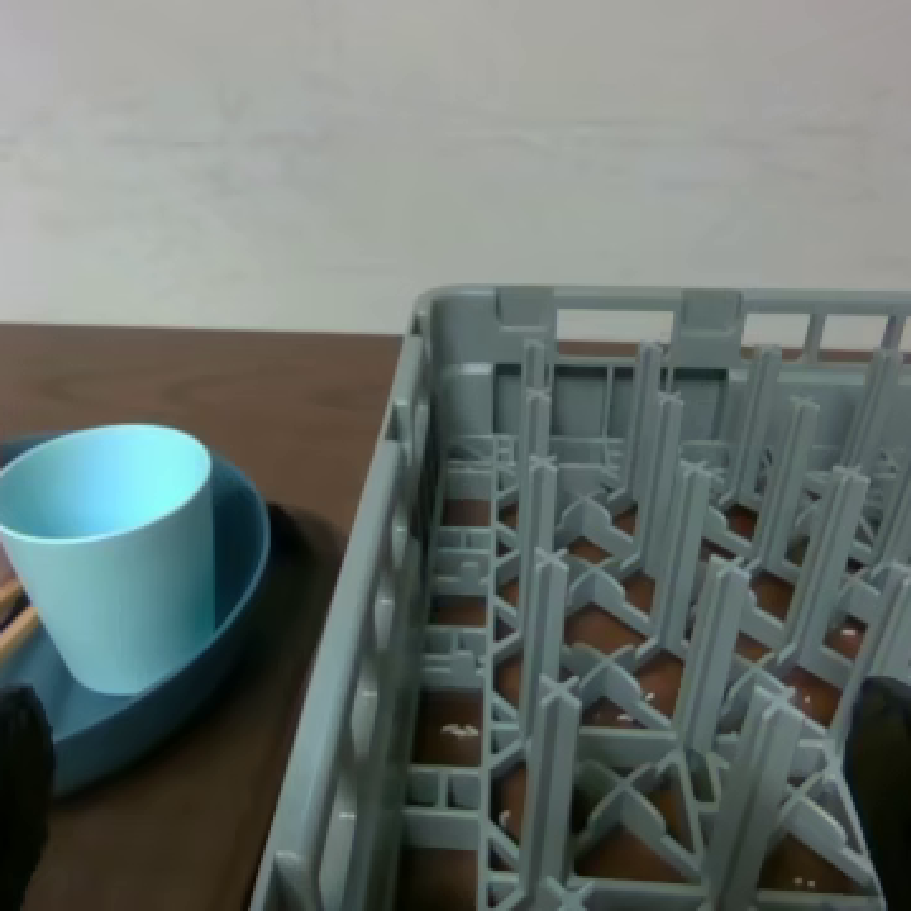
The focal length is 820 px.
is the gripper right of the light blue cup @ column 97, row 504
yes

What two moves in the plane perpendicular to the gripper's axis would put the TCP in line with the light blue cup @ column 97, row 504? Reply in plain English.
Move the gripper 13.0 cm left and 7.8 cm down.

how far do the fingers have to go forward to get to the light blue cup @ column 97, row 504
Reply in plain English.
20.6 cm more.

